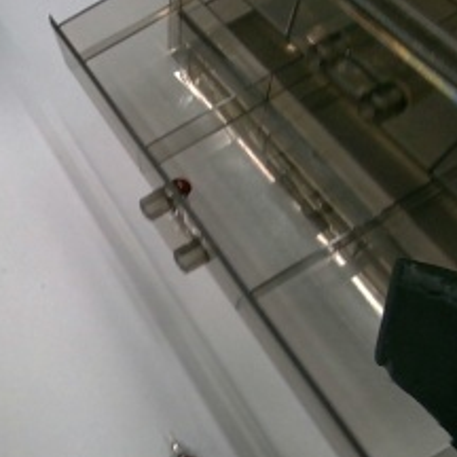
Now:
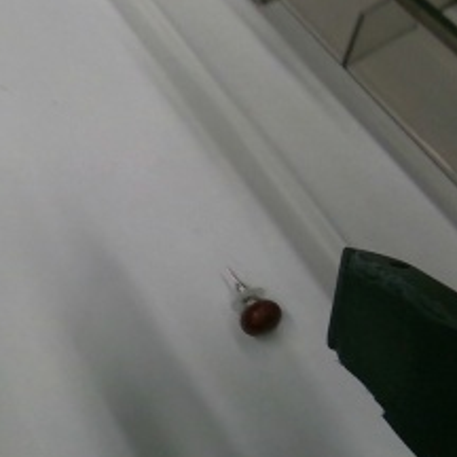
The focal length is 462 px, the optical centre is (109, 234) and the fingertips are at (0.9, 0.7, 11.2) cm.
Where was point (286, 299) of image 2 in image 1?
[205, 453]
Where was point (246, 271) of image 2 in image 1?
[179, 431]
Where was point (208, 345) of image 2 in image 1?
out of view
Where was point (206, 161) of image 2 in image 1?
[153, 343]
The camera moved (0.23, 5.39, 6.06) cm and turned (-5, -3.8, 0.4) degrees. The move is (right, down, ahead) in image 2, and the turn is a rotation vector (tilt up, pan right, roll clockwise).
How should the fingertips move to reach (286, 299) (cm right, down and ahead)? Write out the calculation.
Match in image 1: (205, 453)
Lens distortion: small
Without the rotation = (205, 453) rotated by (5, 3.8, -0.4) degrees = (235, 408)
Shift in y = 408 - 299 = 109 px
Pixels from centre = 408 - 234 = 174 px
Depth = (focal length × move down - pixels from centre × move ahead) / shift = (462 × 5.39 - 174 × 6.06) / 109 = (2490.18 - 1054.44) / 109 = 1435.74 / 109 = 13.2 cm
Right of the camera = (x - centre x) × depth / focal length = (286 - 109) × 13.2 / 462 = 5.1 cm
Down from the camera = (y - centre y) × depth / focal length = (299 - 234) × 13.2 / 462 = 1.9 cm
From the fingertips = (right, down, depth) - fingertips = (5.1, 1.9, 13.2) - (0.9, 0.7, 11.2) = (4.2, 1.2, 2.0) cm
Between the fingers? maybe
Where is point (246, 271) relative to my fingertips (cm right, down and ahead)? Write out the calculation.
Match in image 1: (179, 431)
Lens distortion: small
Without the rotation = (179, 431) rotated by (5, 3.8, -0.4) degrees = (209, 386)
Shift in y = 386 - 271 = 115 px
Pixels from centre = 386 - 234 = 152 px
Depth = (focal length × move down - pixels from centre × move ahead) / shift = (462 × 5.39 - 152 × 6.06) / 115 = (2490.18 - 921.12) / 115 = 1569.06 / 115 = 13.6 cm
Right of the camera = (x - centre x) × depth / focal length = (246 - 109) × 13.6 / 462 = 4.0 cm
Down from the camera = (y - centre y) × depth / focal length = (271 - 234) × 13.6 / 462 = 1.1 cm
From the fingertips = (right, down, depth) - fingertips = (4.0, 1.1, 13.6) - (0.9, 0.7, 11.2) = (3.1, 0.4, 2.4) cm
Between the fingers? no
